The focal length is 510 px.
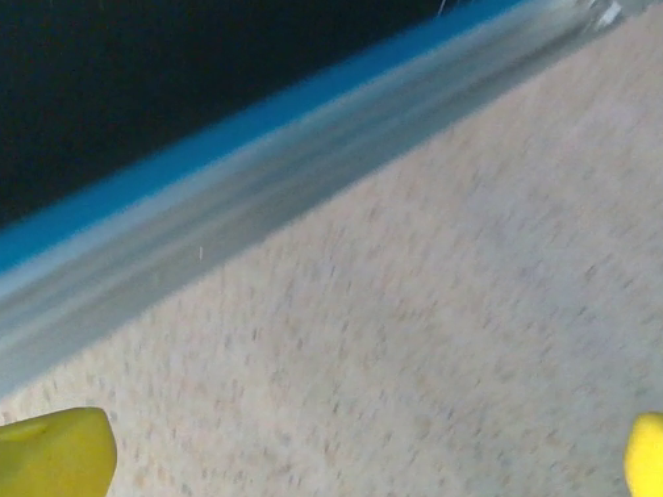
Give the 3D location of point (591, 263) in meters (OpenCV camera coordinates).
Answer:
(0.154, 0.009, 0.294)

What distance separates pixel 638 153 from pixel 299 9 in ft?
0.785

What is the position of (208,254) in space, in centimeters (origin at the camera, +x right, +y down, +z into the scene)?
(-6.4, 0.3, 27.2)

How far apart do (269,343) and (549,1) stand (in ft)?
1.149

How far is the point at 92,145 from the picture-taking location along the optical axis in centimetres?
26.2

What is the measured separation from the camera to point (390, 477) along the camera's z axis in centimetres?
23.5

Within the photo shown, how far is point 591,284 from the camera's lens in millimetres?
288

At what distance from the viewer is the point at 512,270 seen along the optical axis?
0.285 metres

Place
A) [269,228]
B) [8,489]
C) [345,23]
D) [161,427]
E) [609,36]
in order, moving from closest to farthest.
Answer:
[8,489], [161,427], [269,228], [345,23], [609,36]

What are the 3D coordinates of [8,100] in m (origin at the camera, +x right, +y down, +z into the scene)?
(-0.129, -0.059, 0.211)

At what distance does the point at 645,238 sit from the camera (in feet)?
1.001

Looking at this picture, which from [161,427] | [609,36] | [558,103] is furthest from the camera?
[609,36]

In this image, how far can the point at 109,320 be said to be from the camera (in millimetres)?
252

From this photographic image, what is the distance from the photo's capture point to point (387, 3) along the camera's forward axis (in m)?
0.317

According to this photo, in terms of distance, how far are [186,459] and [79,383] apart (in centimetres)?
5.9

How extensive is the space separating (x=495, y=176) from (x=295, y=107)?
0.131 metres

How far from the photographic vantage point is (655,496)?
8.1 centimetres

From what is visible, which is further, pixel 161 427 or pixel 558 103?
pixel 558 103

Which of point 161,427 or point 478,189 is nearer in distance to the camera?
point 161,427

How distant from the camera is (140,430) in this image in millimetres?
230

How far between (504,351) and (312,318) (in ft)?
0.338

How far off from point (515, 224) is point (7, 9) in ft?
0.845

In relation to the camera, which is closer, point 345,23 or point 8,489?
point 8,489
